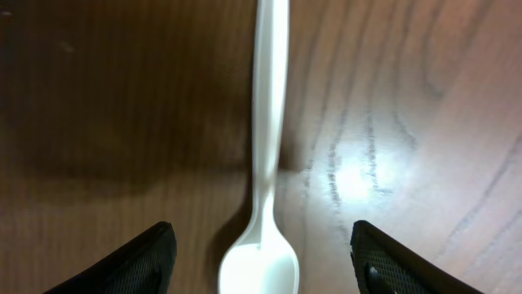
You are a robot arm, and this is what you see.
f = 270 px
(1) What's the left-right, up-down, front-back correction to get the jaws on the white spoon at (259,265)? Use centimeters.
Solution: right: 0, down: 3, forward: 2
